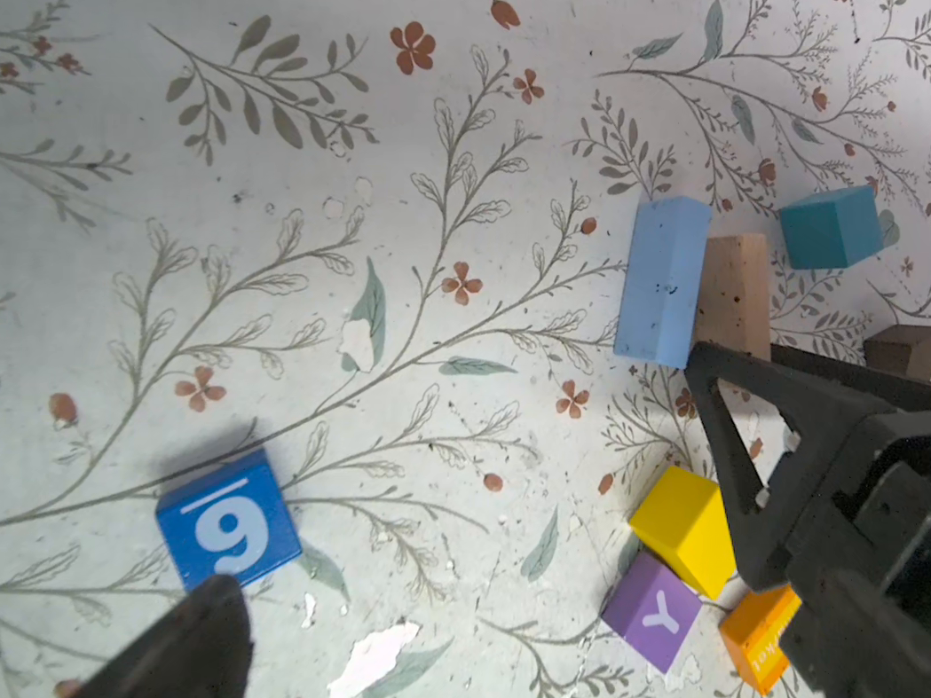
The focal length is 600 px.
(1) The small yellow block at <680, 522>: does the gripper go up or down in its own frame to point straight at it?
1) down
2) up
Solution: 1
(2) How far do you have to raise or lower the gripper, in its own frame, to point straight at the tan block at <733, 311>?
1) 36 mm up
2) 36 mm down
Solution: 2
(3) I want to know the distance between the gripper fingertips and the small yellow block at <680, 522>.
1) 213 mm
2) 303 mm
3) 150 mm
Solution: 3
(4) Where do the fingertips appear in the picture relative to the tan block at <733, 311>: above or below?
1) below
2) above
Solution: 1
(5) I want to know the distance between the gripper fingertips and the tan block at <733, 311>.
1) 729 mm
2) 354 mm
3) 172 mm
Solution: 3
